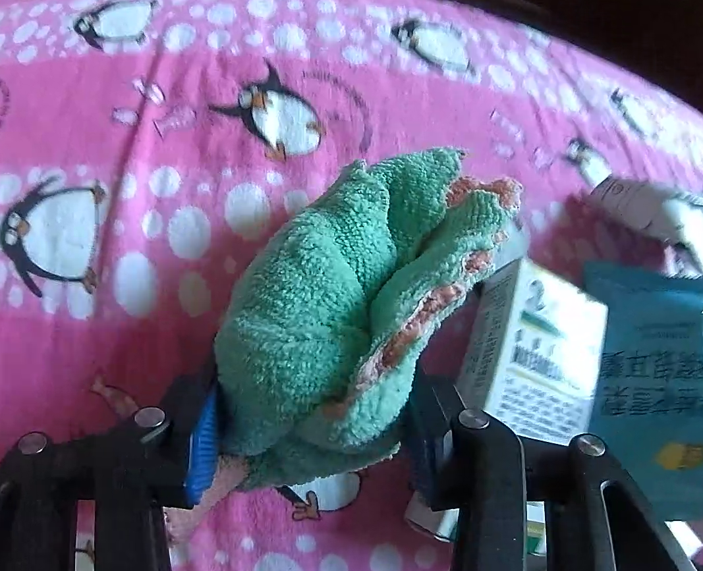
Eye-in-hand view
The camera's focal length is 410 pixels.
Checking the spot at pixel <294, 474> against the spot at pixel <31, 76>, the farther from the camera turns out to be the spot at pixel <31, 76>.
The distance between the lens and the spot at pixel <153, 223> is 144 millimeters.
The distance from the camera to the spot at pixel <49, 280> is 126 millimeters.
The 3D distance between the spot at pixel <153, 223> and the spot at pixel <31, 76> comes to 130 millimeters.
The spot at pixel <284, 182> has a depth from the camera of 162 millimeters.
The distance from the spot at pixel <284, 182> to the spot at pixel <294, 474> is 113 millimeters.
